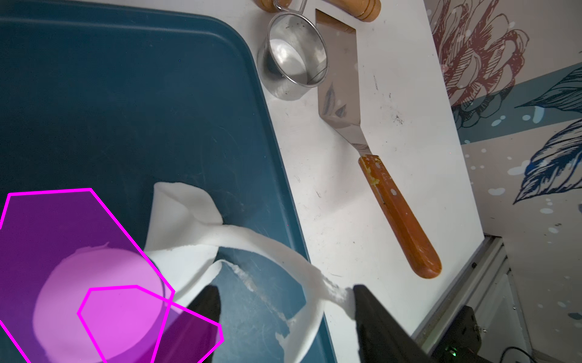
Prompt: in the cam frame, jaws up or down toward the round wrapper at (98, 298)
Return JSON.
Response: {"result": "down"}

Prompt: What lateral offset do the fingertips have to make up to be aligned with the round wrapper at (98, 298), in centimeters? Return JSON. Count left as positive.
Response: {"left_cm": 12.0}

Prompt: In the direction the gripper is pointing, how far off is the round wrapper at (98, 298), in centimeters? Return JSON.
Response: {"result_cm": 2.1}

